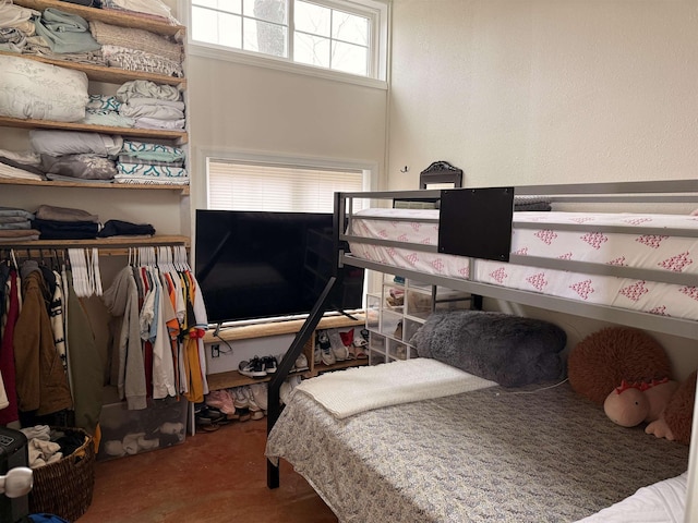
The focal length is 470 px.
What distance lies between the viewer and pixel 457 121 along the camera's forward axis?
3330 mm

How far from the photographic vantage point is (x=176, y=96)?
113 inches

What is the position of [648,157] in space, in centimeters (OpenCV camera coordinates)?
(143, -50, 223)

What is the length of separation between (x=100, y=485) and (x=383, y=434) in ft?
5.59

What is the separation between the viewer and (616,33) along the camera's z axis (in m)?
2.34

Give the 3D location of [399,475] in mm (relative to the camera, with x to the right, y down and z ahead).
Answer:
(180, 759, 1661)

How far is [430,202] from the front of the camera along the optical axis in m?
3.44

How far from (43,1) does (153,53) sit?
0.57 meters

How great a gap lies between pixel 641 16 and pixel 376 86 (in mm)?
2067

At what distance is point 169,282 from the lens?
2799mm

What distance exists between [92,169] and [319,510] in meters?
2.23

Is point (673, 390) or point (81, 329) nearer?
point (673, 390)

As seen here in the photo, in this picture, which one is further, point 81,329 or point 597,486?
point 81,329

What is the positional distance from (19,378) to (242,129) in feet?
6.75

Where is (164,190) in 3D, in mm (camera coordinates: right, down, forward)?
(-1225, -474, 3107)

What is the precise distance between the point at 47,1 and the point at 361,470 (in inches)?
111

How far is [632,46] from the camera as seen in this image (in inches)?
89.9

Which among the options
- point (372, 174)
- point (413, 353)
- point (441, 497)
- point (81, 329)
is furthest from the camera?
point (372, 174)

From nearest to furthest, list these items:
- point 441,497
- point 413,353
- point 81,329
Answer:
point 441,497 → point 81,329 → point 413,353

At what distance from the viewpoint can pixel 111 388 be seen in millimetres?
3035

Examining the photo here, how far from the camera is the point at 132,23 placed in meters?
2.70

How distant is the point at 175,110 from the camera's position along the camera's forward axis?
286cm
